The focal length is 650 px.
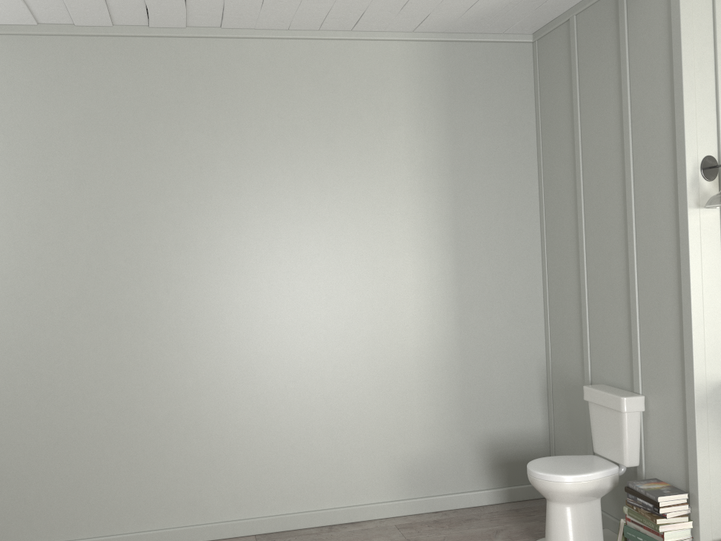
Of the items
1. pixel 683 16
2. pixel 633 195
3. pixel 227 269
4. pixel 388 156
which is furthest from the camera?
pixel 388 156

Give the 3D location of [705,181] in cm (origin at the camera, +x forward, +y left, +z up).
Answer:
(292, -147, 38)

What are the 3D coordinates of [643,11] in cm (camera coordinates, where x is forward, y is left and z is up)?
(310, -129, 118)

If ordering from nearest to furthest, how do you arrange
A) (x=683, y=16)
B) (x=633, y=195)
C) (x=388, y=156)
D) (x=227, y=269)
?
(x=683, y=16) < (x=633, y=195) < (x=227, y=269) < (x=388, y=156)

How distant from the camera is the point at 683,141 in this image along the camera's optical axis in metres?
2.89

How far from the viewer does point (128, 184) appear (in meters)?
3.40

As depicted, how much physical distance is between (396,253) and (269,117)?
1.05 metres

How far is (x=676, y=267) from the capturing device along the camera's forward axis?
2.98m

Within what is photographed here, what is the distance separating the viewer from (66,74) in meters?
3.32

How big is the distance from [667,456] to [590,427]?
1.83ft

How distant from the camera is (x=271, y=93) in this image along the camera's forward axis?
11.8ft

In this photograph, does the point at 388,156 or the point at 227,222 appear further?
the point at 388,156

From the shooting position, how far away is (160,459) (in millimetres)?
3448

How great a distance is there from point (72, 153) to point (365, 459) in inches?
91.3

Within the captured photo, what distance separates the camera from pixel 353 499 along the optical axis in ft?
12.2

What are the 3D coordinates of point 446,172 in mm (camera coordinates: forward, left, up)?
(3869, -498, 572)

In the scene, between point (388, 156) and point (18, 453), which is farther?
point (388, 156)

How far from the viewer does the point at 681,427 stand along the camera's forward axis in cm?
300

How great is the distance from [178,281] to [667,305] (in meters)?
2.39

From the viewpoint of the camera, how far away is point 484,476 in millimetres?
3939

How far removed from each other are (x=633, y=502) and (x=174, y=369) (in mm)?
2327

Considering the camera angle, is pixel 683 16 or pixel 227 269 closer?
pixel 683 16

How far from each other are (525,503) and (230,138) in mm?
2724
